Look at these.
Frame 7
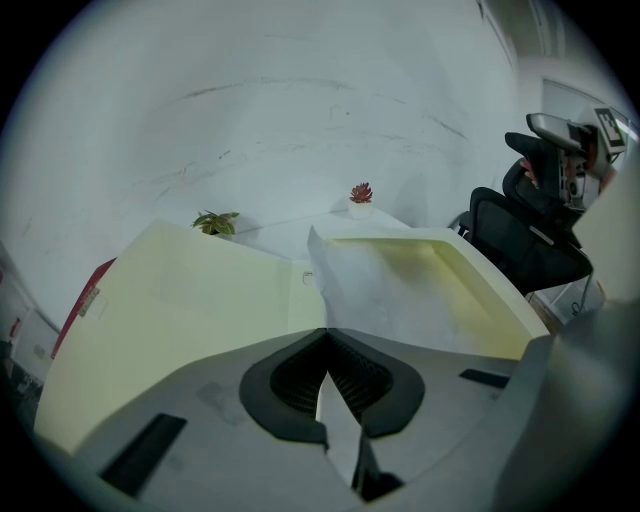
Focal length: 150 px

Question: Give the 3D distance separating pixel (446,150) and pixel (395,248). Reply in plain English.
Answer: About 61.9 cm apart.

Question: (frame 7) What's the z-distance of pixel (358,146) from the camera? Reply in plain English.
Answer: It's about 32.4 cm away.

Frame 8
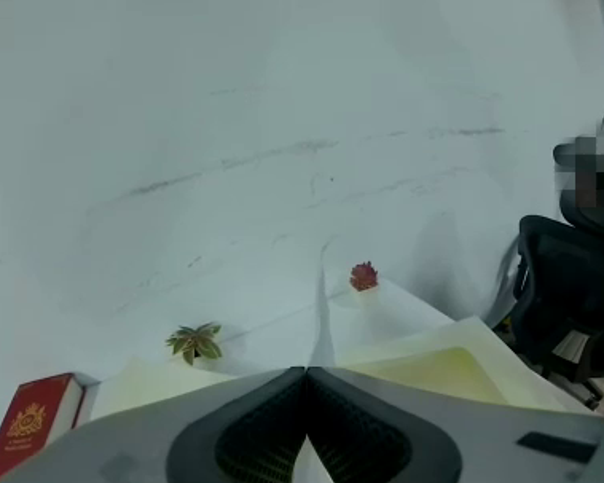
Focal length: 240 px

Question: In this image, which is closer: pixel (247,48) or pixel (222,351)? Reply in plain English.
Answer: Pixel (247,48), it seems.

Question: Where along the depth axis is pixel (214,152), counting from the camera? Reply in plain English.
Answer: It's roughly 33.5 cm from the lens.

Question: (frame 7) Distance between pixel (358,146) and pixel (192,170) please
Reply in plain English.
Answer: Just about 37.4 cm.

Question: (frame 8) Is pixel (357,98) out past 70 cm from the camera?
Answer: No.

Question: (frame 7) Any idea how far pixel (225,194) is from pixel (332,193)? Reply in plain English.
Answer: My estimate is 25.3 cm.

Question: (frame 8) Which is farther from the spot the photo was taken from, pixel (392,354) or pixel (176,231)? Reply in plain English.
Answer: Farther: pixel (176,231)

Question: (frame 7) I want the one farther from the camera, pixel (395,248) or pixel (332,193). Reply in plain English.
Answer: Pixel (332,193) is the farther one.

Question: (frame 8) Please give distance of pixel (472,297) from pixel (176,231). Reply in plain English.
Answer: Somewhere around 101.3 cm.

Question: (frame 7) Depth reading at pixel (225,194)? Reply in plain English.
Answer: That's 27.2 cm.

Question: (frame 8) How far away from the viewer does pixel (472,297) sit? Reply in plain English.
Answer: 81.9 cm, roughly.

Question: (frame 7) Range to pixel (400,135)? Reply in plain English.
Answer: Close to 34.1 cm.

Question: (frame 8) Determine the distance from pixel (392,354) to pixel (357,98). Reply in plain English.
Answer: Best guess: 42.9 cm.

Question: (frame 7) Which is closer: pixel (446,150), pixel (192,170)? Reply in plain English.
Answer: Pixel (192,170) is closer.

